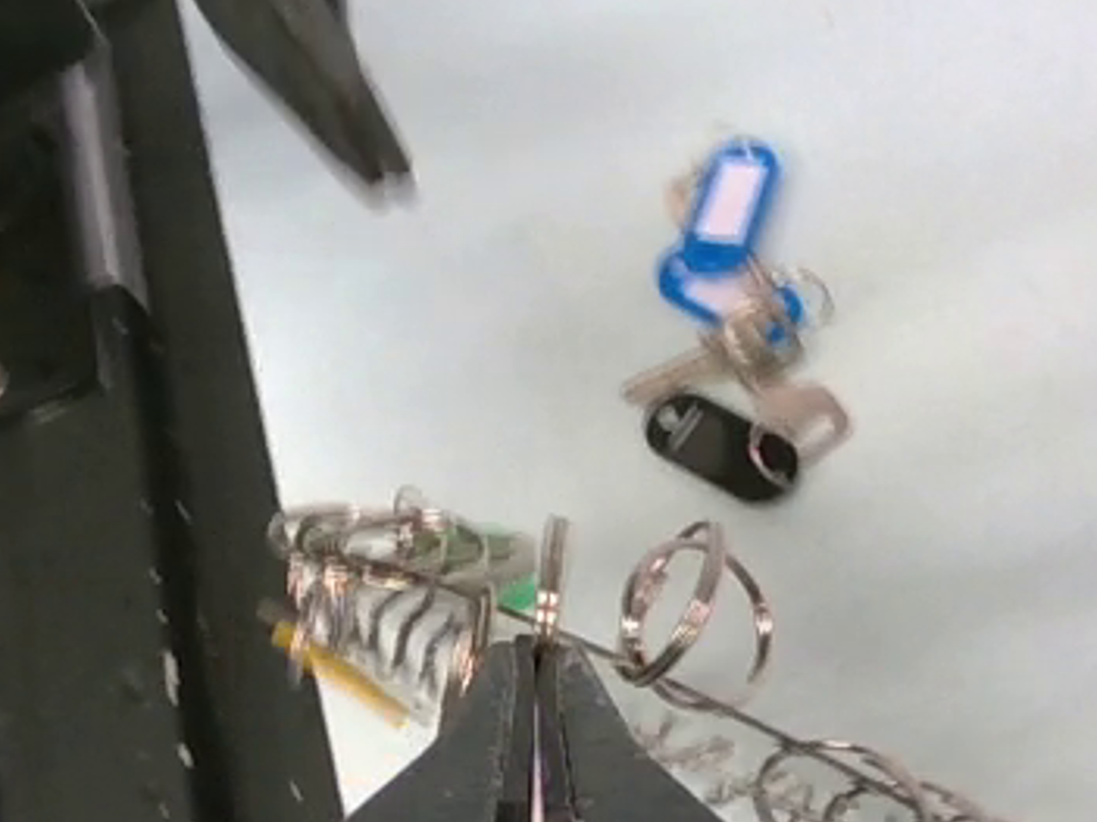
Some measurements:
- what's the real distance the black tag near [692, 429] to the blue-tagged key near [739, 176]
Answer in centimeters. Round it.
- Roughly 9 centimeters
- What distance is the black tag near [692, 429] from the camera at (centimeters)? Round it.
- Roughly 35 centimeters
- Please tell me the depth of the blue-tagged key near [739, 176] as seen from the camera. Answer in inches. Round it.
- Roughly 15 inches
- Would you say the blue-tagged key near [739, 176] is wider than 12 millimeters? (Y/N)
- Y
